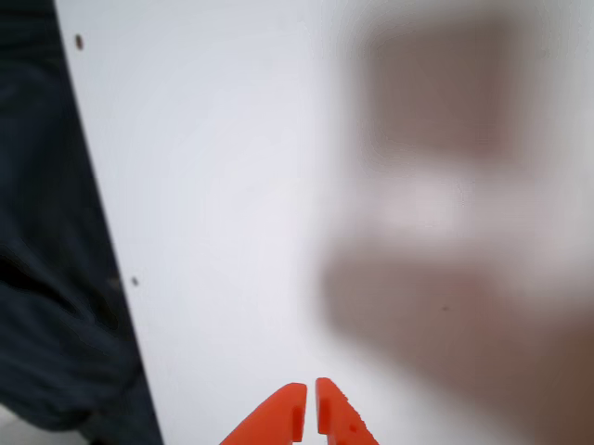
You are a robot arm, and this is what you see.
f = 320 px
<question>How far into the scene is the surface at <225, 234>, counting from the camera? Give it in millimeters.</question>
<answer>172mm</answer>
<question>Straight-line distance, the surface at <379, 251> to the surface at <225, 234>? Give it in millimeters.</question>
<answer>84mm</answer>
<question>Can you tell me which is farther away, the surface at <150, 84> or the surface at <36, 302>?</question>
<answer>The surface at <36, 302></answer>
